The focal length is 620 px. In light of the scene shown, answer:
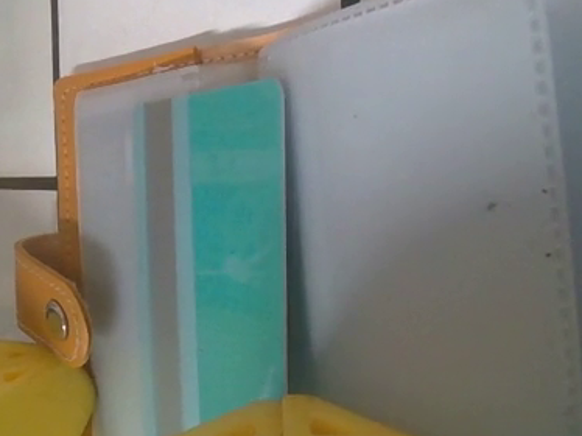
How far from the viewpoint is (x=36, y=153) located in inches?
7.08

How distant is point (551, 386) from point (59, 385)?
111mm

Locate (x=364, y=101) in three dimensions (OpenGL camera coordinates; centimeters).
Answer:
(1.1, 1.7, -9.0)

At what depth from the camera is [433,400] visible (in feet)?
0.285

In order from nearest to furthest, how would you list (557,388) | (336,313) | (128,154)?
1. (557,388)
2. (336,313)
3. (128,154)

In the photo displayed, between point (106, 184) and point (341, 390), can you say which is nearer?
point (341, 390)

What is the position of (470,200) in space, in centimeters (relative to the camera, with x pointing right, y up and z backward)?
(2.3, 0.2, -8.0)

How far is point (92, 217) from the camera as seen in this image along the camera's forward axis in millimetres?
141

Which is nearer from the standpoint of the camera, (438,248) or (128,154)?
(438,248)

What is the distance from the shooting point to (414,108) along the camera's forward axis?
0.275ft

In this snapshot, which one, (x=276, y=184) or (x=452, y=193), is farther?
(x=276, y=184)

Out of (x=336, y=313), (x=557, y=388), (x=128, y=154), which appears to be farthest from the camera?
(x=128, y=154)

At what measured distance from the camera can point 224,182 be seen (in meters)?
0.106

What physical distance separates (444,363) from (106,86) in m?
0.096

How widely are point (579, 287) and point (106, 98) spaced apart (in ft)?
0.334

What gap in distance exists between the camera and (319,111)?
0.096m

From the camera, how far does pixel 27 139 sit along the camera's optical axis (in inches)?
7.20

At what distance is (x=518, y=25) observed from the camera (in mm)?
73

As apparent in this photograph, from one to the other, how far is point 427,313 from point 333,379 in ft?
0.073

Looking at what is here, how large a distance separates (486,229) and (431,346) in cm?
1.9

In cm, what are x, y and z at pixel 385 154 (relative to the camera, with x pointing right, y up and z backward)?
(1.3, 0.9, -8.8)

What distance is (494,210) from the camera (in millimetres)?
78

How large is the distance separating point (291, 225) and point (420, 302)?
0.027m
